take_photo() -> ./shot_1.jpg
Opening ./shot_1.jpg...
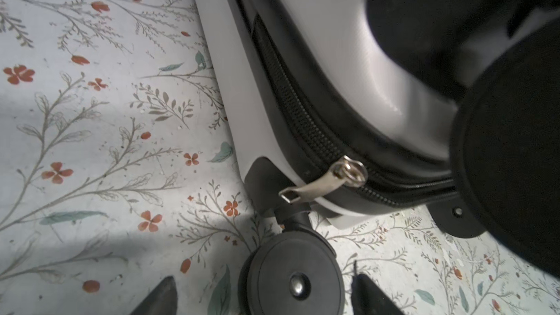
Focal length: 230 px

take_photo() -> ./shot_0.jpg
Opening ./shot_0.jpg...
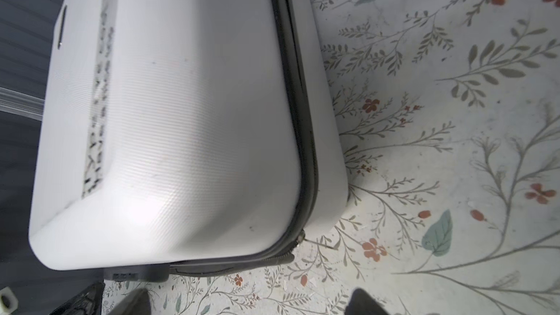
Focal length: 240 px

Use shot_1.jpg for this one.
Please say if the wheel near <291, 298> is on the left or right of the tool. right
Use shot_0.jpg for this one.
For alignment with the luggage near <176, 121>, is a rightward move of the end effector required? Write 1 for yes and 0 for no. 0
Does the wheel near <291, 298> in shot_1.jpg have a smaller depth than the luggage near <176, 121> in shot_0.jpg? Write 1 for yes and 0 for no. 0
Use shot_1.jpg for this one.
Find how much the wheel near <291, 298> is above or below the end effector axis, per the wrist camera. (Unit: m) 0.03 down
